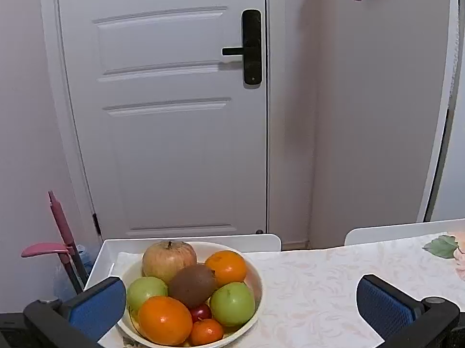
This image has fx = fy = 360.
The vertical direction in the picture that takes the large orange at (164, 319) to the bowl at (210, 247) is up.
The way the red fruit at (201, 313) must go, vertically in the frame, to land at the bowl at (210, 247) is up.
